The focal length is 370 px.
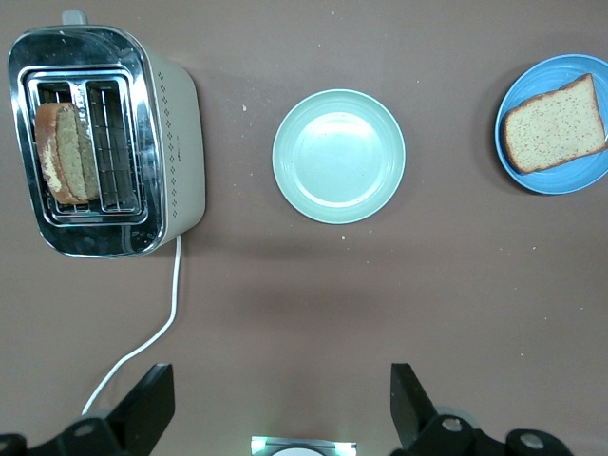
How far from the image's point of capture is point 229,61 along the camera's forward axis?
54.7 centimetres

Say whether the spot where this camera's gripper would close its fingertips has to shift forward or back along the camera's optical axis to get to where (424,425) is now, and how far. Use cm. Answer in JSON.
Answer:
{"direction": "back", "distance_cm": 5.3}

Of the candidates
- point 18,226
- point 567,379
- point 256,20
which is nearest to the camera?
point 256,20

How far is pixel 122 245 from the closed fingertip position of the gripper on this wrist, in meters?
0.329

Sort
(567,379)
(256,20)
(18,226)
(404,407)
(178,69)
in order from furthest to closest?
(567,379)
(18,226)
(256,20)
(178,69)
(404,407)

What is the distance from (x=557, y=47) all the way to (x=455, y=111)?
6.58 inches

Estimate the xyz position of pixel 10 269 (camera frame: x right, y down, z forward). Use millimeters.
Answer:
(-505, 63, 621)

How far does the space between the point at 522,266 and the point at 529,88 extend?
0.279 m

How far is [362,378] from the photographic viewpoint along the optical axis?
654 millimetres

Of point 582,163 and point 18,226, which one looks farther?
point 18,226

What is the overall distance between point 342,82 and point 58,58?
0.358m

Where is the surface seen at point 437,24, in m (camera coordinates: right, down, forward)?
(0.190, -0.303, 0.532)

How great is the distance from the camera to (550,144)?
542mm

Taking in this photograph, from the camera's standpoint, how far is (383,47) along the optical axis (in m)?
0.540

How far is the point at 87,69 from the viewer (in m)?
0.378

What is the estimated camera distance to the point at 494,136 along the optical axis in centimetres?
56.3

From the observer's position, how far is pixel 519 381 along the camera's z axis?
0.650 metres

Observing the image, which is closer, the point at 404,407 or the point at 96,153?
the point at 404,407

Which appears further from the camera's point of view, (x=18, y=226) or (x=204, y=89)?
(x=18, y=226)

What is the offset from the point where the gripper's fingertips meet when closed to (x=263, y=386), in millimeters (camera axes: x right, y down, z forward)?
(-68, 216, 497)

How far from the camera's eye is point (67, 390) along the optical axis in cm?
66.9

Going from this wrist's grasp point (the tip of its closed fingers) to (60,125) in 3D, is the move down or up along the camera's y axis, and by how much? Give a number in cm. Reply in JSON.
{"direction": "up", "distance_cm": 16.7}

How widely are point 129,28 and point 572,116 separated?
2.181 ft

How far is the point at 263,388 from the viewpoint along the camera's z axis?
0.661 metres

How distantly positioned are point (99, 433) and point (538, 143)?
62.4 cm

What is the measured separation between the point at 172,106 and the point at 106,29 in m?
0.098

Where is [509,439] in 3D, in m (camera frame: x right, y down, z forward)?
(0.054, 0.056, 0.098)
